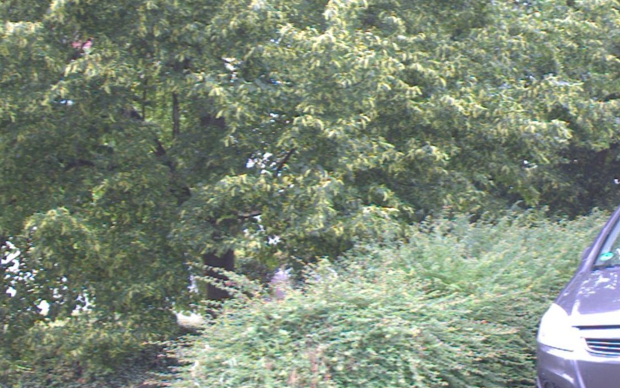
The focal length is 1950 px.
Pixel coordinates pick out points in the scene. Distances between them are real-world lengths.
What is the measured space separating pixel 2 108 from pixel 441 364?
13.4ft

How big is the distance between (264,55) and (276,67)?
34cm

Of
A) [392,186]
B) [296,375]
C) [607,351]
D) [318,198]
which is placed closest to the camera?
[607,351]

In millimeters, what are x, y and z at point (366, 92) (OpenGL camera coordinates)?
(412, 737, -14294)

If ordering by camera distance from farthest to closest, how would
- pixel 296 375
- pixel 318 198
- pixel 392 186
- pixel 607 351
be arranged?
1. pixel 392 186
2. pixel 318 198
3. pixel 296 375
4. pixel 607 351

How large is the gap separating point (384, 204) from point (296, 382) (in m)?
4.01

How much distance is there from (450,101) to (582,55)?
118 inches

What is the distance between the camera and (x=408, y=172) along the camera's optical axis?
15281mm

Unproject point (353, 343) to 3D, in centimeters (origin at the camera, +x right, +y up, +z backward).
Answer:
(26, -90, -1191)

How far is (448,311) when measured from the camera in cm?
1235

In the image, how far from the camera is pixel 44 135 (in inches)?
574

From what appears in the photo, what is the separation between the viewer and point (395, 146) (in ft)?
48.1

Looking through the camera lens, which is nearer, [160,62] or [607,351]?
[607,351]

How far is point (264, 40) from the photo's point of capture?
14.7 m

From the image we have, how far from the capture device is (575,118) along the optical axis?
58.1 feet

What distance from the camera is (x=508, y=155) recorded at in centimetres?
1624

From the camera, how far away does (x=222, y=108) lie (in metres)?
16.6

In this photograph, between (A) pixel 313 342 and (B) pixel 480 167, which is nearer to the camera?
(A) pixel 313 342

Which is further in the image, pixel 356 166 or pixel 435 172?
pixel 435 172

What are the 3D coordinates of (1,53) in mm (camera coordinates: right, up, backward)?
(-2234, 1006, -14165)

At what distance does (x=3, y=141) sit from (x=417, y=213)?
3.48 meters

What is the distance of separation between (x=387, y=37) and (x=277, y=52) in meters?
1.58

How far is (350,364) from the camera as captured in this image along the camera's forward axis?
38.5 feet
